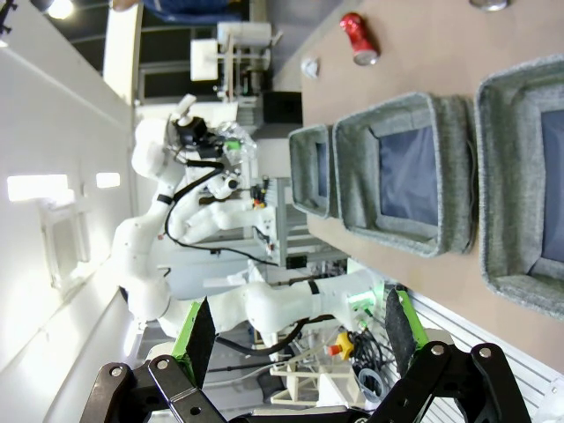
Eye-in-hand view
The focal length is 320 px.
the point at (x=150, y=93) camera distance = 550.8 cm.
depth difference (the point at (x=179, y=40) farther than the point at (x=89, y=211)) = 224.3 cm.
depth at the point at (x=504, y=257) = 29.5 cm.
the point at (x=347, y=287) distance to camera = 95.7 cm.
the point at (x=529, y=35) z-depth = 24.8 cm.
